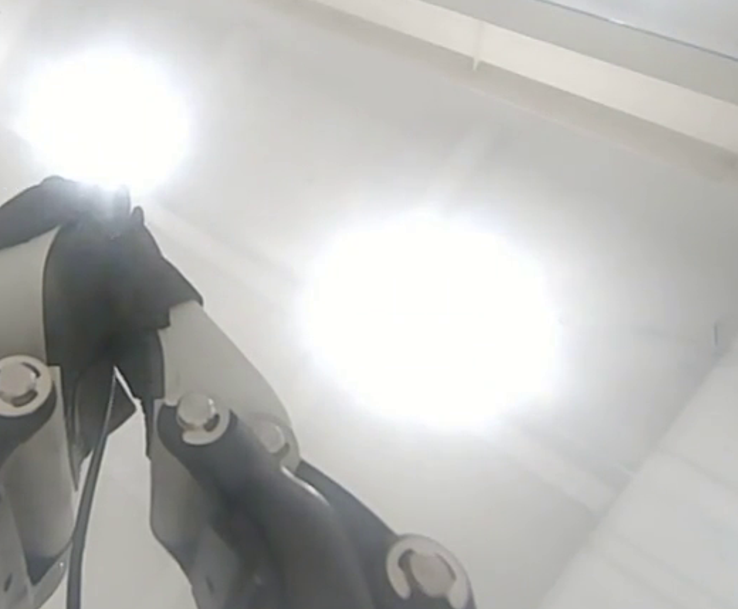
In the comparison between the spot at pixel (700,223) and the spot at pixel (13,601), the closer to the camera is the spot at pixel (13,601).
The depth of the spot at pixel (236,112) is 4.55 metres.
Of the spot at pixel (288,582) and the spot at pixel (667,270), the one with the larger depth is the spot at pixel (667,270).
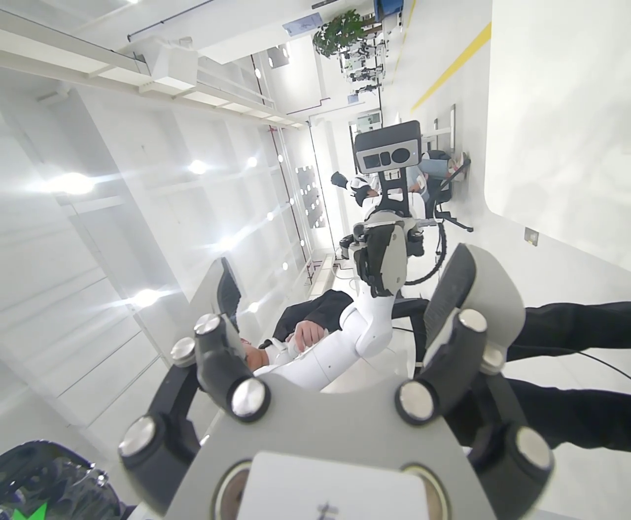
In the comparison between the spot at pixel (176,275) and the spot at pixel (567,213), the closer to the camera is the spot at pixel (567,213).
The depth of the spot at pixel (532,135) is 0.34 metres.
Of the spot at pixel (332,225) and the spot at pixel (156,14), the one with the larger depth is the spot at pixel (332,225).
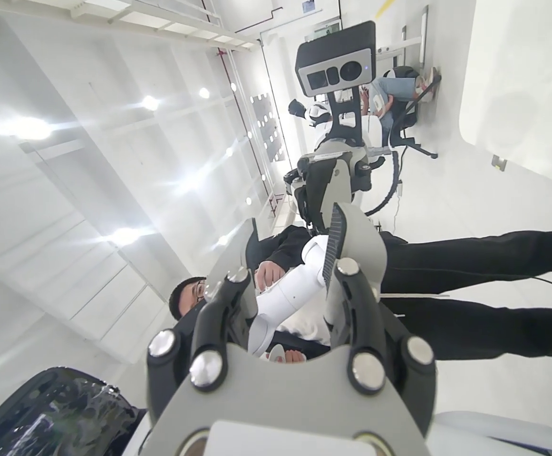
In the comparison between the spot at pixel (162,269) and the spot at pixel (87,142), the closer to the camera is the spot at pixel (87,142).
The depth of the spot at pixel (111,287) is 4.62 metres.
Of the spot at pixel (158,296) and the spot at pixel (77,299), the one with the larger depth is the spot at pixel (158,296).
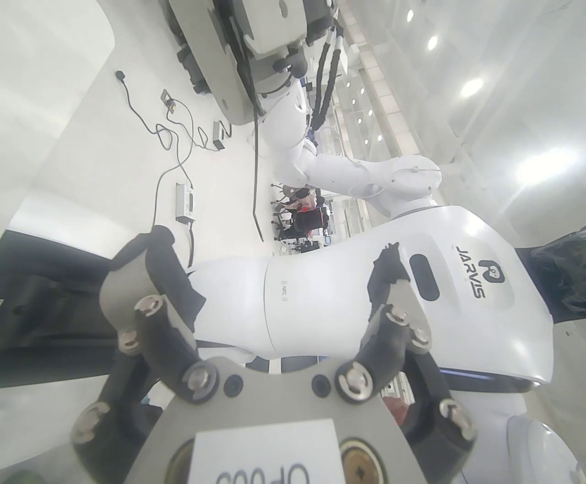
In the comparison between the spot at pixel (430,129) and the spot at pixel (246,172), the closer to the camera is the spot at pixel (246,172).
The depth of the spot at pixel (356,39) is 5.45 metres.
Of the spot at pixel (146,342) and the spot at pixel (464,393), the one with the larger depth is the spot at pixel (464,393).
